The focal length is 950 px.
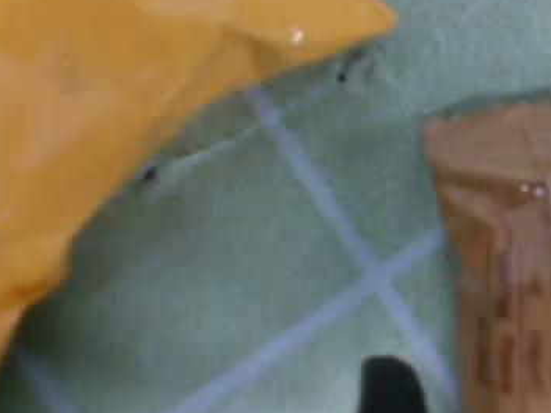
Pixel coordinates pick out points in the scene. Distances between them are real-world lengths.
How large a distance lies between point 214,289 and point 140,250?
12mm

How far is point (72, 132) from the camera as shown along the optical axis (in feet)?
0.376

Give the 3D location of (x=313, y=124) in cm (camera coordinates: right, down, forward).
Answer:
(0.6, -1.2, 14.0)

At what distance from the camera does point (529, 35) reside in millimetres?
140

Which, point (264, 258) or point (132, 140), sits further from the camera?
point (264, 258)

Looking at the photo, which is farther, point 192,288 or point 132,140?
point 192,288

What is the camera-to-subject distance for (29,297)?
123 mm

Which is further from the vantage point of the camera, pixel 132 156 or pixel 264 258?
pixel 264 258

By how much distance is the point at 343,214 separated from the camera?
0.141 metres

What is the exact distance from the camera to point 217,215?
5.51 inches

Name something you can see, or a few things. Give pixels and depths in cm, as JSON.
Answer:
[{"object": "orange packet", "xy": [36, 91], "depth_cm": 11.4}]

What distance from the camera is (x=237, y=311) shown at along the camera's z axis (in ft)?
0.462

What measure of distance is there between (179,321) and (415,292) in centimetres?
3.5

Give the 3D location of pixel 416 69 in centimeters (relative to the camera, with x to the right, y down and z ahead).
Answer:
(2.1, -2.0, 14.0)

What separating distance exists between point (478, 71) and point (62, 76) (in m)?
0.062

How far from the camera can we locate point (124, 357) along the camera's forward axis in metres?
0.141

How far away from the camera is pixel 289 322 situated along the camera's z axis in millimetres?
141
